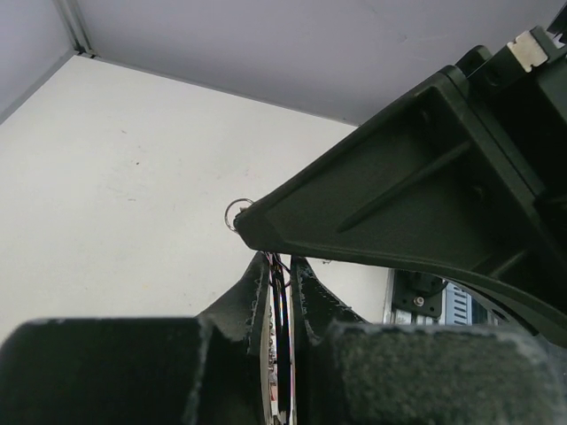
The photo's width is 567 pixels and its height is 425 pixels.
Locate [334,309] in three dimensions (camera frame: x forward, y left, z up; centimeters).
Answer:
(8.4, -1.2, -2.3)

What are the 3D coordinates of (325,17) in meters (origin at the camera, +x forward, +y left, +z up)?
(0.572, -0.069, 0.330)

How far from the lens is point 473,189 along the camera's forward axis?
0.112 metres

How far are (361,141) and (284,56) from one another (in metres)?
0.608

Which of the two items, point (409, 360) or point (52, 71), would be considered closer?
point (409, 360)

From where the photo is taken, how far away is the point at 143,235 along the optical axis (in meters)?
0.516

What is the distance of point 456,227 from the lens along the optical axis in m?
0.113

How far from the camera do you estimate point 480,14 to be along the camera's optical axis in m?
0.509

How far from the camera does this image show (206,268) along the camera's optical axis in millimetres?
498

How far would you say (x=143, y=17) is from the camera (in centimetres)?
66.6

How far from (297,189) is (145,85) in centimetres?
68.4

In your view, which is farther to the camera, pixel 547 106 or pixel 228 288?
pixel 228 288

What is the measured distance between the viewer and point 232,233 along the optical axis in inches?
20.94

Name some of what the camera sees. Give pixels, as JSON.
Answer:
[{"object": "small ring", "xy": [235, 213]}]

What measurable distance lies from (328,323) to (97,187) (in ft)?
1.879

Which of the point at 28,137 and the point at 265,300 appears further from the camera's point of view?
the point at 28,137

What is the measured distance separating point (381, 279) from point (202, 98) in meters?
0.475

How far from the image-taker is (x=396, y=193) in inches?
4.37
